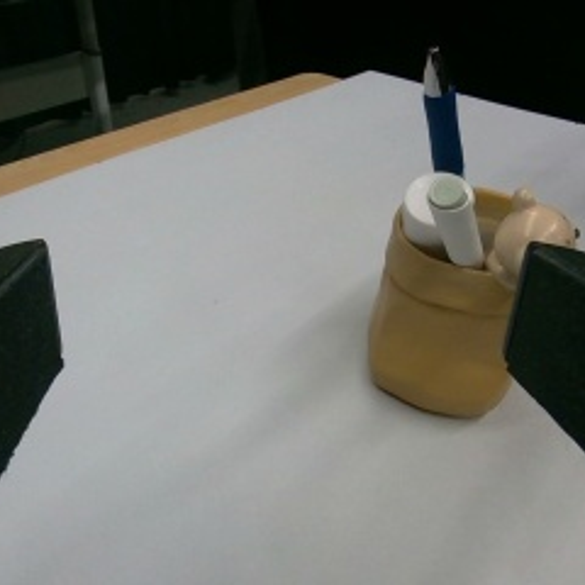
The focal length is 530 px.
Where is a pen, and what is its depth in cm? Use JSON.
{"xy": [439, 91], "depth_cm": 19.3}
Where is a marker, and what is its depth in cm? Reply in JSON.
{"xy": [449, 196], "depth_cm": 16.0}
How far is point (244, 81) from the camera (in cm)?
156.1
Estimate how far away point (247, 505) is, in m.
0.21
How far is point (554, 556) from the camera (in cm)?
19.4
